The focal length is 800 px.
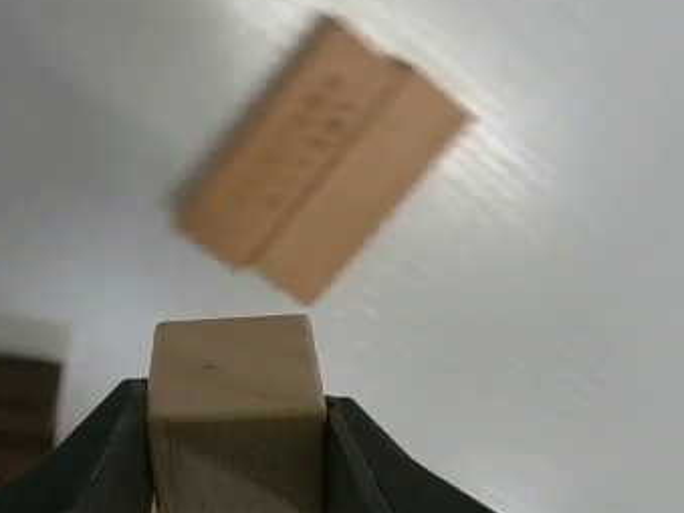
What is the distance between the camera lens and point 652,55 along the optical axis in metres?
0.253

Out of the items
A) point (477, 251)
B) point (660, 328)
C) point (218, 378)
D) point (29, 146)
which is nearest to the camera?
point (218, 378)

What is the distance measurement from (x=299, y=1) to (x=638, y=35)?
10.3 cm

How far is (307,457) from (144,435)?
27 millimetres

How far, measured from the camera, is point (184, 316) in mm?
253

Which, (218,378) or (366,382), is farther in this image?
(366,382)

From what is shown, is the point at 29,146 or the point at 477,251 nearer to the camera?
the point at 29,146

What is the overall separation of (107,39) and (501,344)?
163 millimetres

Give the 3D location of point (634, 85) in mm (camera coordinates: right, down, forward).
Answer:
(88, -52, 255)

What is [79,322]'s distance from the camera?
0.808 feet

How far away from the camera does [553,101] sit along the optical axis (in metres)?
0.252

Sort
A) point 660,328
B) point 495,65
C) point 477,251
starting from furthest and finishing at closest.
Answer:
point 660,328, point 477,251, point 495,65

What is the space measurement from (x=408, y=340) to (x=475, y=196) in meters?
0.053

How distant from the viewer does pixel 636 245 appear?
276 millimetres

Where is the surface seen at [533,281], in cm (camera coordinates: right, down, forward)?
(6.3, 0.9, 27.4)

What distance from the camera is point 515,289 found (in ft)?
0.898

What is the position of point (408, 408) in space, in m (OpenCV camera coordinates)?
(0.023, 0.054, 0.283)

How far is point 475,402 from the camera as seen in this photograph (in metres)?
0.288

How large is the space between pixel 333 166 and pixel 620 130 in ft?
0.304

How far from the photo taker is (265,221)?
23.3 centimetres

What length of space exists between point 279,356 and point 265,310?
0.120 metres

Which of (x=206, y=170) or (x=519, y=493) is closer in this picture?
(x=206, y=170)

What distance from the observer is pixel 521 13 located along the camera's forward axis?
0.239 metres
